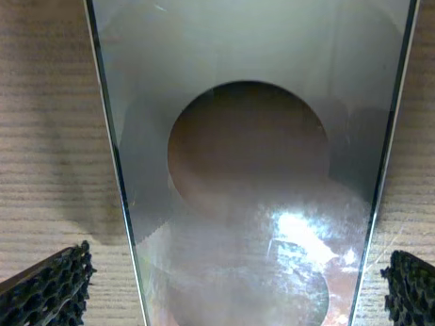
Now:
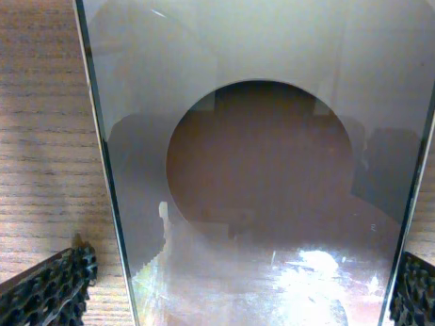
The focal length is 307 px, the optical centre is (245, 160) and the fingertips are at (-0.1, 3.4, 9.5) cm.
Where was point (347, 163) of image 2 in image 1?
[324, 155]
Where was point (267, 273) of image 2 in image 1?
[257, 249]
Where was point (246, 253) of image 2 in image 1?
[238, 232]
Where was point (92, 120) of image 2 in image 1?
[102, 115]
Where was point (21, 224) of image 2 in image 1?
[38, 209]
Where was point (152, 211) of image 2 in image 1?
[155, 195]
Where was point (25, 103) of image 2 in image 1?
[42, 101]
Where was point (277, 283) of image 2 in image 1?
[265, 257]
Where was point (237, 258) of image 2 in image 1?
[231, 237]
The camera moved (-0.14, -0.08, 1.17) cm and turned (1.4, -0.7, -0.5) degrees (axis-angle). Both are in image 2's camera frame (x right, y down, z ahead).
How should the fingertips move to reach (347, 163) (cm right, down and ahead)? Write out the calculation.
In image 1: (324, 155)
Lens distortion: small
With the camera's turn undone = (324, 155) rotated by (-1.4, 0.7, 0.5) degrees = (328, 163)
Parallax in x = 328 - 347 = -19 px
Pixels from centre = 328 - 245 = 83 px
Depth = (focal length * move right - pixels from centre * move ahead) / parallax = (307 * (-0.14) - 83 * 1.17) / (-19) = (-42.98 - 97.11) / (-19) = -140.09 / (-19) = 7.4 cm
Right of the camera = (x - centre x) * depth / focal length = (347 - 245) * 7.4 / 307 = 2.5 cm
Down from the camera = (y - centre y) * depth / focal length = (163 - 160) * 7.4 / 307 = 0.1 cm
Offset = (right, down, depth) - fingertips = (2.5, 0.1, 7.4) - (-0.1, 3.4, 9.5) = (2.6, -3.3, -2.1) cm
Would the fingertips close on that exact spot? no
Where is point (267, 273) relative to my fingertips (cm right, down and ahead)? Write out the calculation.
In image 1: (257, 249)
Lens distortion: small
With the camera's turn undone = (257, 249) rotated by (-1.4, 0.7, 0.5) degrees = (260, 257)
Parallax in y = 257 - 273 = -16 px
Pixels from centre = 257 - 160 = 97 px
Depth = (focal length * move down - pixels from centre * move ahead) / parallax = (307 * (-0.08) - 97 * 1.17) / (-16) = (-24.56 - 113.49) / (-16) = -138.05 / (-16) = 8.6 cm
Right of the camera = (x - centre x) * depth / focal length = (267 - 245) * 8.6 / 307 = 0.6 cm
Down from the camera = (y - centre y) * depth / focal length = (273 - 160) * 8.6 / 307 = 3.2 cm
Offset = (right, down, depth) - fingertips = (0.6, 3.2, 8.6) - (-0.1, 3.4, 9.5) = (0.7, -0.2, -0.9) cm
Would the fingertips close on that exact spot? yes
